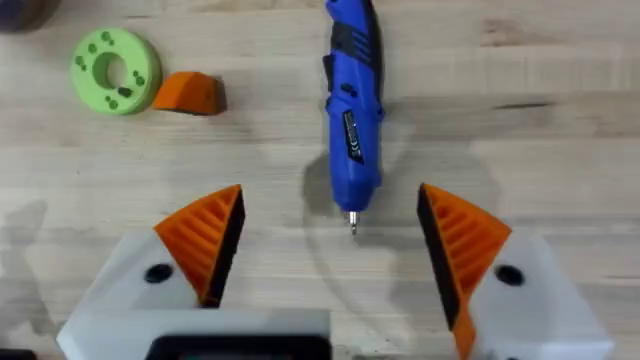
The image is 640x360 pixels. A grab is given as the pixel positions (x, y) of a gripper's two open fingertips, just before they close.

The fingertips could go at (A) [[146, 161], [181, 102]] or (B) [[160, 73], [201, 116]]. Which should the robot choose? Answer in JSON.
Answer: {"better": "B", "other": "finger_hits_object"}

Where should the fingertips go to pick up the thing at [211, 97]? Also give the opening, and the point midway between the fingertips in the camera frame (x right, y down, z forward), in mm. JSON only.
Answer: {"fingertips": [[157, 58], [208, 127]], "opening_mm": 77, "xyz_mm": [-128, -73, 330]}

